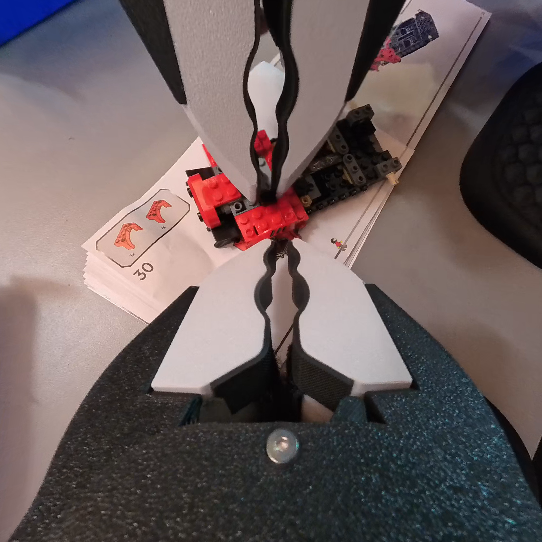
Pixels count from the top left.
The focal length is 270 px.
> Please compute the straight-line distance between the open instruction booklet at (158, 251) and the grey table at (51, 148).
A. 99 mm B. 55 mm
A.
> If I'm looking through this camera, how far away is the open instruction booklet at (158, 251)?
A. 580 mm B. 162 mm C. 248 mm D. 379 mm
B.
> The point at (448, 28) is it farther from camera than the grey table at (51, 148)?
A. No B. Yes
B.
